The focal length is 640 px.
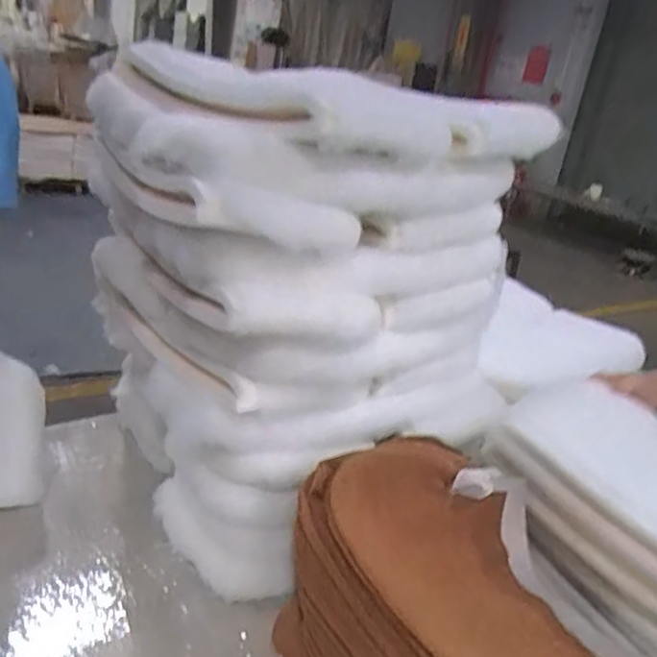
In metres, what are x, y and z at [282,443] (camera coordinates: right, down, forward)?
(-0.055, 0.137, 0.770)

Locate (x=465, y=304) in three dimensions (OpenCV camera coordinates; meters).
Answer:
(0.185, -0.033, 0.867)

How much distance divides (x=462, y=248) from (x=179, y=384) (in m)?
0.398

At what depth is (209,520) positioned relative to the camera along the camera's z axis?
2.690 feet

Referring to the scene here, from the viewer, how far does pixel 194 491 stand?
2.761ft

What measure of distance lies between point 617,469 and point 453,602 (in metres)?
0.246

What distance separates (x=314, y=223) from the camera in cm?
67.0

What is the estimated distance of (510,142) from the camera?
2.604 ft

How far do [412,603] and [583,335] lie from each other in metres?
0.862

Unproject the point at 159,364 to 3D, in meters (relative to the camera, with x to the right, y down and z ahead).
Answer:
(-0.220, 0.047, 0.838)

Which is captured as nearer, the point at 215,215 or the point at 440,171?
the point at 215,215

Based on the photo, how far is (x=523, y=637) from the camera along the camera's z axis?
0.674m

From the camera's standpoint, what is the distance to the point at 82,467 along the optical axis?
1022 mm

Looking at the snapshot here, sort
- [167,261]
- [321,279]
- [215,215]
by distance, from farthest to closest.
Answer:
[167,261] → [321,279] → [215,215]

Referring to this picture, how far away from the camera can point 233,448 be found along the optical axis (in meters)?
0.761

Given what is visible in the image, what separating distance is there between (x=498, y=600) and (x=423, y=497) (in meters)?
0.136

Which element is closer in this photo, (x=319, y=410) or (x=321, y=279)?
(x=321, y=279)

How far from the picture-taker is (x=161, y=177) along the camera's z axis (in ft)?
2.269

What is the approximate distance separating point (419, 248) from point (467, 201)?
3.56 inches

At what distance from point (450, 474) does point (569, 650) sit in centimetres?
21.7

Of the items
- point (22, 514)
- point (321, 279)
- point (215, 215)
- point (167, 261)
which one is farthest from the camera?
point (22, 514)

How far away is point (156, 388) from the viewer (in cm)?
82.4

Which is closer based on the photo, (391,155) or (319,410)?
(391,155)
